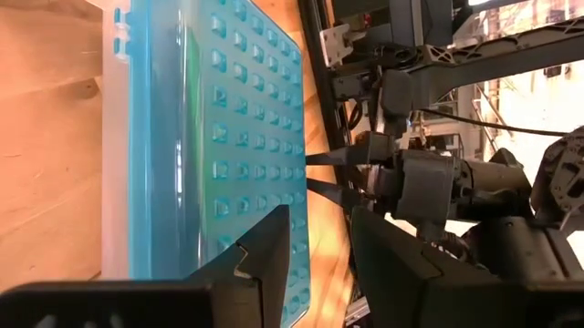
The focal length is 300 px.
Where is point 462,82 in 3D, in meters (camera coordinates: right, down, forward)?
(0.210, -0.106, 0.367)

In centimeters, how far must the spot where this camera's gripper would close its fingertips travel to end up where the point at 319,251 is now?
31.3

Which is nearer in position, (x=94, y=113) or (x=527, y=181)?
(x=94, y=113)

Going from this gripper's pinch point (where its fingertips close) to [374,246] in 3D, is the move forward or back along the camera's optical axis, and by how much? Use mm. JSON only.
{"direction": "back", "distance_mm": 28}

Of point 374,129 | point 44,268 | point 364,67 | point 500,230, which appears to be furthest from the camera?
point 364,67

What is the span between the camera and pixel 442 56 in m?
0.37

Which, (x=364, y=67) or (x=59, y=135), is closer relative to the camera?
(x=59, y=135)

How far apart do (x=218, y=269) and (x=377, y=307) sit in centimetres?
4.7

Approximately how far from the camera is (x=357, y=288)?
22.14 inches

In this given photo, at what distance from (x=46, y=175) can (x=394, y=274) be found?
0.14 m

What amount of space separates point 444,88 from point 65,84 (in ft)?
1.26

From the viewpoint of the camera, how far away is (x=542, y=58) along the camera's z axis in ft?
1.12

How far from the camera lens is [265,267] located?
63mm

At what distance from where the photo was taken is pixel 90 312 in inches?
1.41

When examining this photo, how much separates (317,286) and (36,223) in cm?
33.2

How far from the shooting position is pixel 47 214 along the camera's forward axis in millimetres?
123

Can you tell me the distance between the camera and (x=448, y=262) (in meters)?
0.07

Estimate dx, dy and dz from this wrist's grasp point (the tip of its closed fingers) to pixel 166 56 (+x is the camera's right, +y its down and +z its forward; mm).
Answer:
(-59, -61, 3)

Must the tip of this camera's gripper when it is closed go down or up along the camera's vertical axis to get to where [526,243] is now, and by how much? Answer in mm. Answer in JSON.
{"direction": "down", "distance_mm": 38}

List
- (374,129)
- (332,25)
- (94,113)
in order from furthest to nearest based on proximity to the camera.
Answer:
1. (332,25)
2. (374,129)
3. (94,113)

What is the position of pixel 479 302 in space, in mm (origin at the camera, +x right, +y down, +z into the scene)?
(27, 20, 43)

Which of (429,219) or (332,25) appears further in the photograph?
(332,25)

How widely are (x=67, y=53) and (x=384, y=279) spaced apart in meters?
0.16

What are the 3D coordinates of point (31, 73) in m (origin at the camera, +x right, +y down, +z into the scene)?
(-0.109, -0.039, 0.121)

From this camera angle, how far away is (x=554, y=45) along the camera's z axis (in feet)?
1.09

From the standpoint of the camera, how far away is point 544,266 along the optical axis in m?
0.20

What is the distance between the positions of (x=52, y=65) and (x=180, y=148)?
7.5cm
